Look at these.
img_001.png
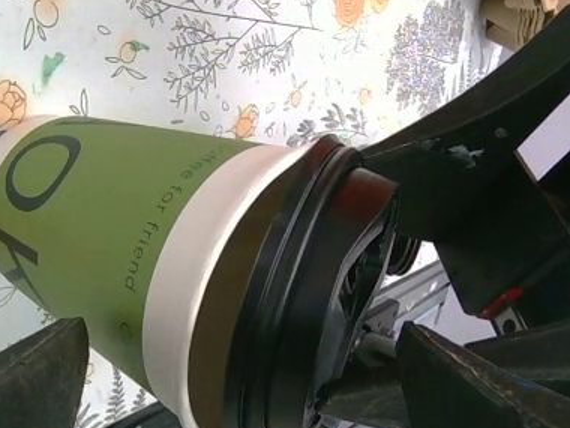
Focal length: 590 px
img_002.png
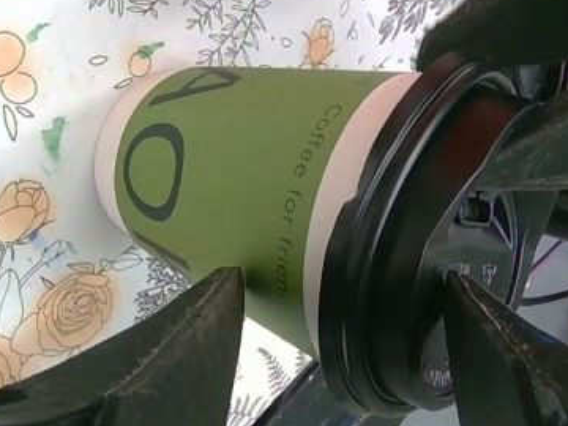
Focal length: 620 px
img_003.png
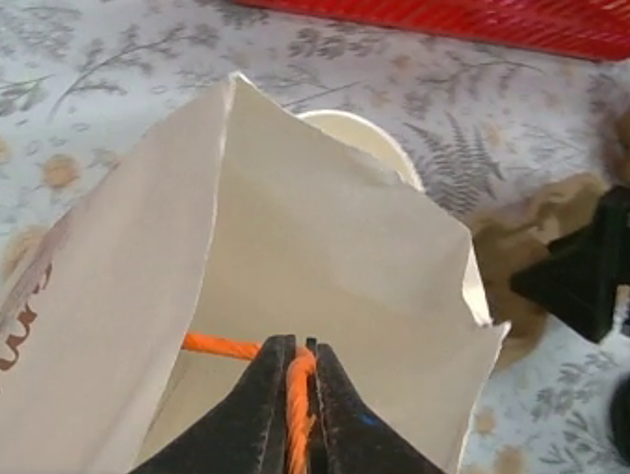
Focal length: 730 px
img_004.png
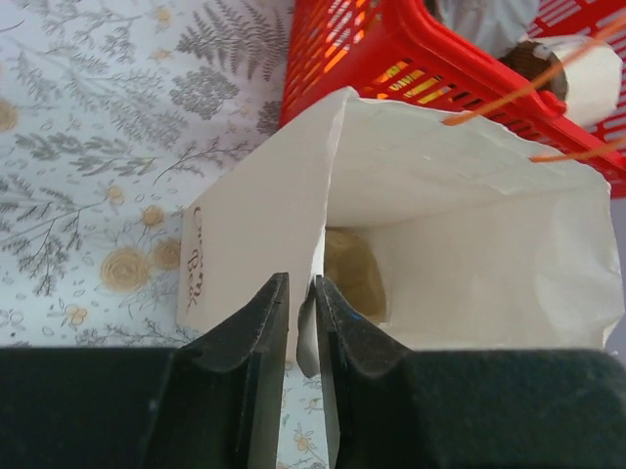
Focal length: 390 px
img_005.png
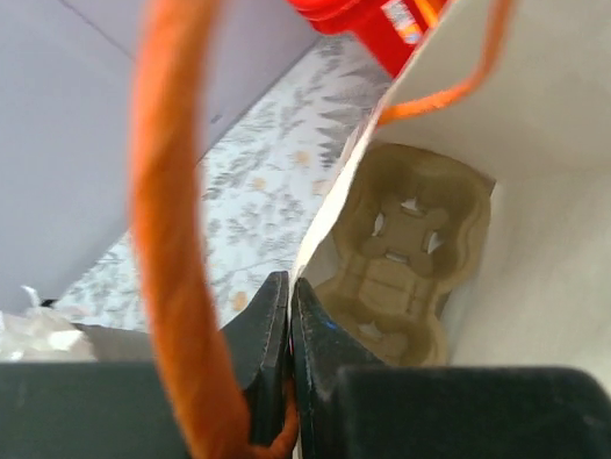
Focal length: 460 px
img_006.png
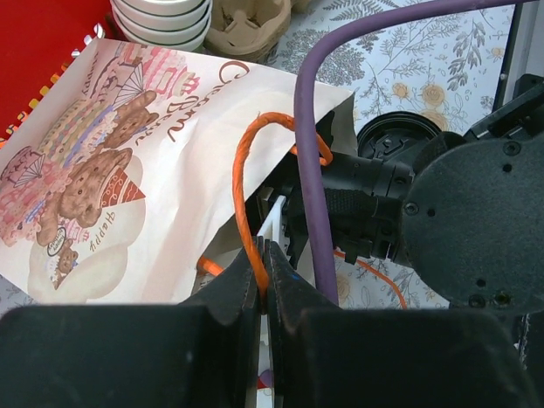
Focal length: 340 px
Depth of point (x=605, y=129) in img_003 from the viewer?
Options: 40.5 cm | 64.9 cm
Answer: 64.9 cm
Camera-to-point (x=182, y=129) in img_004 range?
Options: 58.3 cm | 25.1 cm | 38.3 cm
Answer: 38.3 cm
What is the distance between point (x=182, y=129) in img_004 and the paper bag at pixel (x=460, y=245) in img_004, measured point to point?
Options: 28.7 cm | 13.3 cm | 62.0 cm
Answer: 28.7 cm
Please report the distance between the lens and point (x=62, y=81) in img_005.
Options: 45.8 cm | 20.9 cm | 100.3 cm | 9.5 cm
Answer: 45.8 cm
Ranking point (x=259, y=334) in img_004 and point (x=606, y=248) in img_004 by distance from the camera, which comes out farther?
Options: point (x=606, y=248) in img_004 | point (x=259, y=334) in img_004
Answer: point (x=606, y=248) in img_004
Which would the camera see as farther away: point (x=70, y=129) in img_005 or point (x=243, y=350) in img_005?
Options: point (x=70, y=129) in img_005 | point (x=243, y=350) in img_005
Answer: point (x=70, y=129) in img_005
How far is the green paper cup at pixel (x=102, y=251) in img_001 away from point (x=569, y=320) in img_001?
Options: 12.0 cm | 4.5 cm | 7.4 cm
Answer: 12.0 cm
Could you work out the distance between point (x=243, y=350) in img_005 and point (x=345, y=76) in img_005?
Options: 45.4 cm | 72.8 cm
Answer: 45.4 cm
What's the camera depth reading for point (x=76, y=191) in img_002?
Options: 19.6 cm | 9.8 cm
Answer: 19.6 cm
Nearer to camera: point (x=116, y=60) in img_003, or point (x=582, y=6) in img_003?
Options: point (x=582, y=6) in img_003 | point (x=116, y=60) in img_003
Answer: point (x=116, y=60) in img_003
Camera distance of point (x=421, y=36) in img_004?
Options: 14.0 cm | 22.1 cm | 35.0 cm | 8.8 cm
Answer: 22.1 cm
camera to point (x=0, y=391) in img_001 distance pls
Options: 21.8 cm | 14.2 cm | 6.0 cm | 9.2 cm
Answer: 9.2 cm
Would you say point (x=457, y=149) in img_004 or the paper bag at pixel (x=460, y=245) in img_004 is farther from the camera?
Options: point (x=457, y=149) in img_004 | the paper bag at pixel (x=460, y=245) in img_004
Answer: the paper bag at pixel (x=460, y=245) in img_004
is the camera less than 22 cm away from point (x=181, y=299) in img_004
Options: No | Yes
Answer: No
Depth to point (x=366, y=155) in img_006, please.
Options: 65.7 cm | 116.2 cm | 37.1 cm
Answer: 37.1 cm
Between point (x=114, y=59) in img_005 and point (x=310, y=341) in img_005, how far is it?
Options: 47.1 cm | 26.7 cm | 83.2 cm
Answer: 47.1 cm
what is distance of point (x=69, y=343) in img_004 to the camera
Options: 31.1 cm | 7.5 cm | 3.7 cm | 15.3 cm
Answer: 31.1 cm
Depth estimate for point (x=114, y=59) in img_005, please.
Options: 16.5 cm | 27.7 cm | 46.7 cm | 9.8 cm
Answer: 46.7 cm
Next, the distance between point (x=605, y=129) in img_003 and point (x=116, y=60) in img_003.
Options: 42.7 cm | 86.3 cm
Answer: 42.7 cm
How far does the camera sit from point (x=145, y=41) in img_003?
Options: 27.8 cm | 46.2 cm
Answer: 46.2 cm
